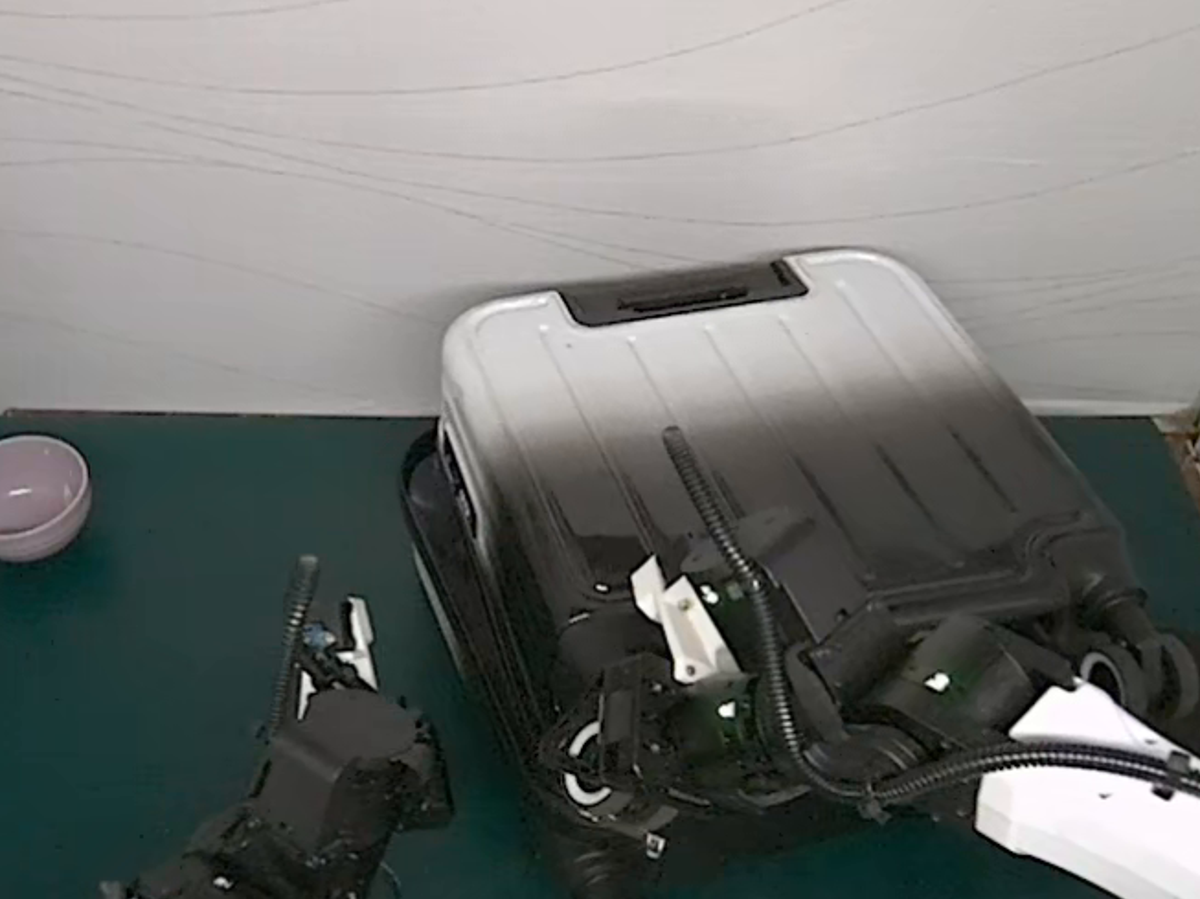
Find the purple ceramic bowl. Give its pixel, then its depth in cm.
(13, 497), 114.0 cm
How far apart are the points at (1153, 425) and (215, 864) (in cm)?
99.5
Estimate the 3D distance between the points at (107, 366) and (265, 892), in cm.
69.6
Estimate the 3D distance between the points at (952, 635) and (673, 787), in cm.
17.3
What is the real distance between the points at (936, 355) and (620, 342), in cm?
23.4
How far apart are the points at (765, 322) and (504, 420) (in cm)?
23.1
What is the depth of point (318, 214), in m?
1.092
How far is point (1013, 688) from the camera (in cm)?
56.5
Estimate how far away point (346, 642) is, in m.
0.753
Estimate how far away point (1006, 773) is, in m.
0.528
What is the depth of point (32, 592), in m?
1.110
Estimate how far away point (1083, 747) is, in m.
0.532
